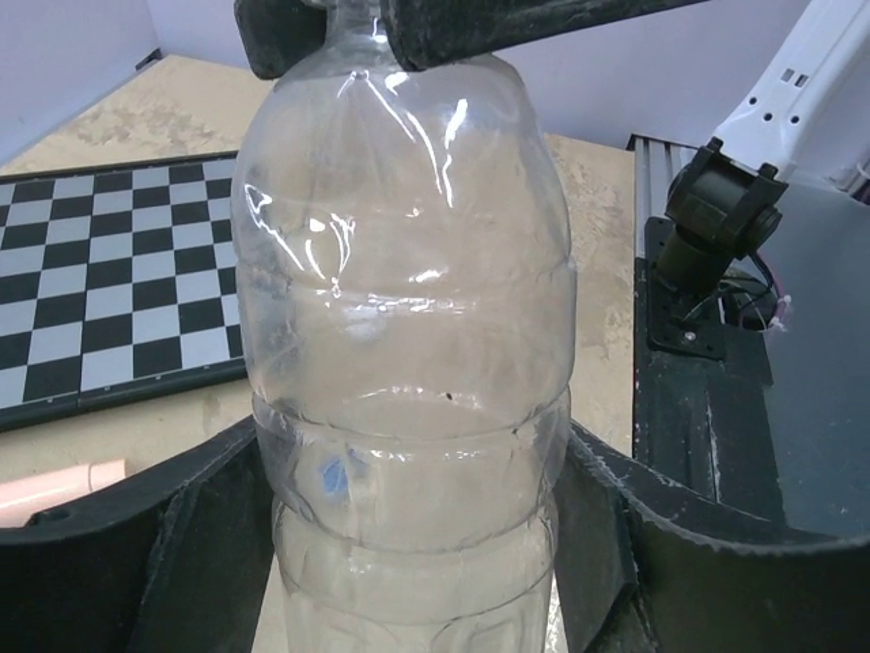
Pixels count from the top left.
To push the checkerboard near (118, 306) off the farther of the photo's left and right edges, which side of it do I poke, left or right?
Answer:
left
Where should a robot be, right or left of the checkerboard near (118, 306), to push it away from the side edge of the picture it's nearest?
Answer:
left
